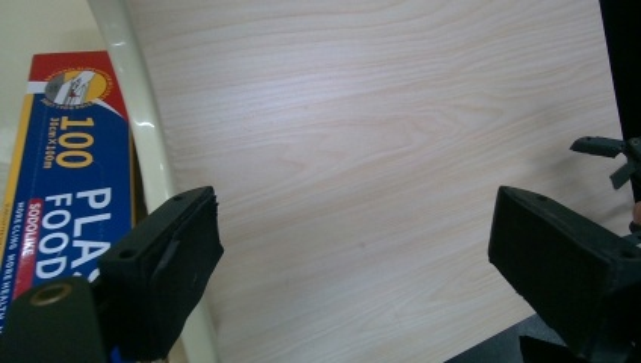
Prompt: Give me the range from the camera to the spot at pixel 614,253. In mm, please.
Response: 63

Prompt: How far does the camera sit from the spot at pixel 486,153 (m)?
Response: 0.36

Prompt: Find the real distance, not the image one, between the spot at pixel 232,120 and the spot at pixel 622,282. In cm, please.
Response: 26

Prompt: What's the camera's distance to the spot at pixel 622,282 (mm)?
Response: 61

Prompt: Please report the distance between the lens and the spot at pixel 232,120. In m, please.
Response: 0.27

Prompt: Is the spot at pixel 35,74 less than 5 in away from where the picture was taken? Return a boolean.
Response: False

